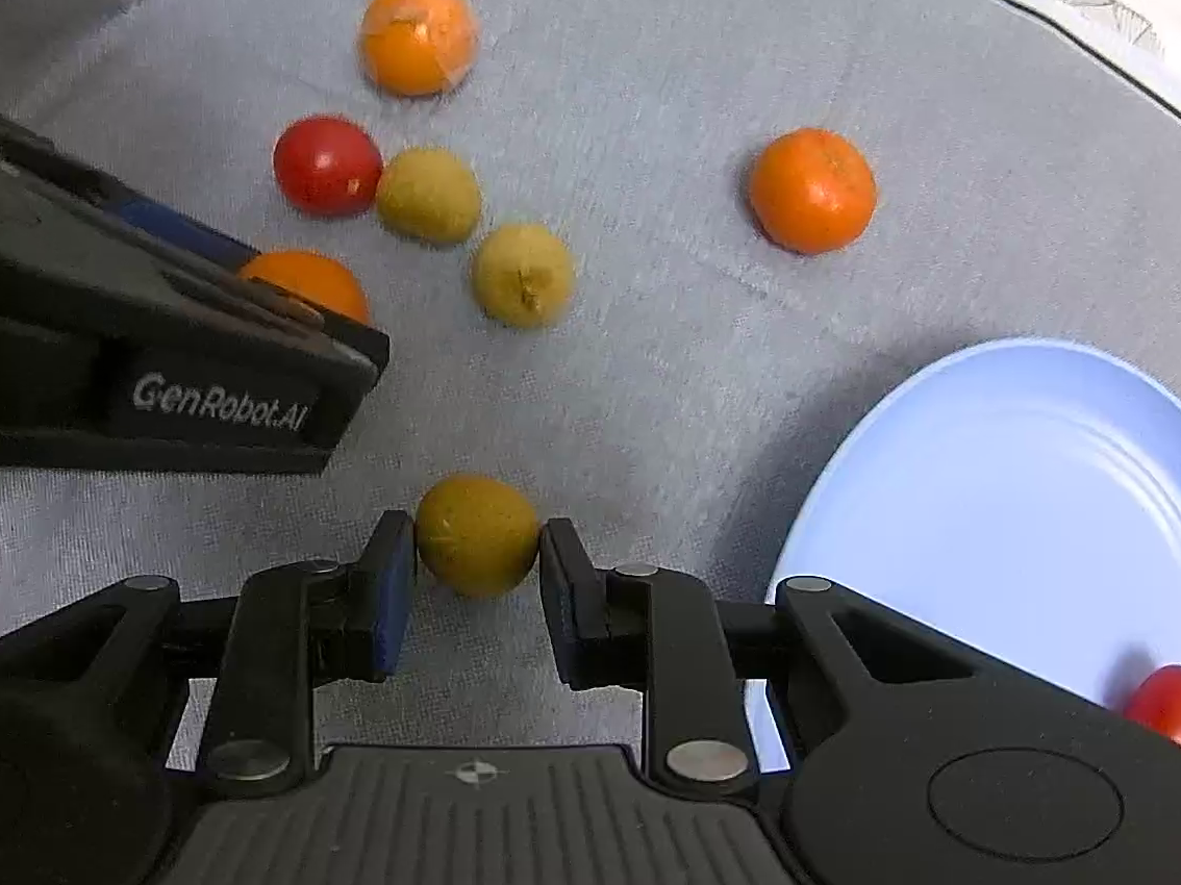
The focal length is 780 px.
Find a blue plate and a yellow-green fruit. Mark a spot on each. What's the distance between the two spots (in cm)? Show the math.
Blue plate: pixel (1038, 486), depth ~ 18.3 cm
Yellow-green fruit: pixel (477, 534), depth ~ 13.8 cm
Gap in the image plane ~ 16.5 cm
Depth gap = 18.3 - 13.8 = 4.5 cm
Distance = sqrt(gap in the image plane**2 + depth gap**2) = sqrt(16.5**2 + 4.5**2) = 17.1 cm
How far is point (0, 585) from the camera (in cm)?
18.4
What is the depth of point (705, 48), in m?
0.260
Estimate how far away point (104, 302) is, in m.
0.065
